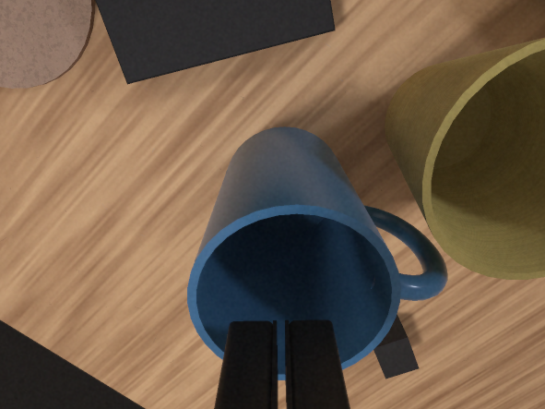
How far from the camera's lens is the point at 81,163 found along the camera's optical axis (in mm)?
226

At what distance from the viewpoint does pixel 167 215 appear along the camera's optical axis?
0.783 ft

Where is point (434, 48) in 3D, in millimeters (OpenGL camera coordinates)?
(86, 83, -201)

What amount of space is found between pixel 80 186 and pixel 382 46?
19.1cm

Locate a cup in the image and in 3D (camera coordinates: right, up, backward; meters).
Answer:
[493,156], at (0.120, 0.026, -0.204)

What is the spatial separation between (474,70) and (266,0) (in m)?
0.096

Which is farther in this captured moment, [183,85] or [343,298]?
[183,85]

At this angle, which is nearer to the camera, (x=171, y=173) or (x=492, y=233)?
(x=492, y=233)

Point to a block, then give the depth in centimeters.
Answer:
(396, 352), 25.0 centimeters

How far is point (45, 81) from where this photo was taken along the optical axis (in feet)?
0.669

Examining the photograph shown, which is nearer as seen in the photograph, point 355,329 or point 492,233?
point 355,329

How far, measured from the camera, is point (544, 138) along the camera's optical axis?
0.578ft

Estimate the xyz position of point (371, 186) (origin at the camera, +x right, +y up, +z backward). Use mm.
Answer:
(61, 11, -231)

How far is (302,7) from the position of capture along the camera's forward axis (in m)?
0.173

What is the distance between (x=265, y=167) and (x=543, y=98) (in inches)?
5.19

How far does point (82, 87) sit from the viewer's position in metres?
0.209

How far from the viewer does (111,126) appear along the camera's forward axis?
0.217m

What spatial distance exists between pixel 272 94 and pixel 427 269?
122 mm

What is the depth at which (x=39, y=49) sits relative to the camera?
19.8 centimetres

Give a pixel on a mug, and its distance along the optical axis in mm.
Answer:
(302,250), 218 mm
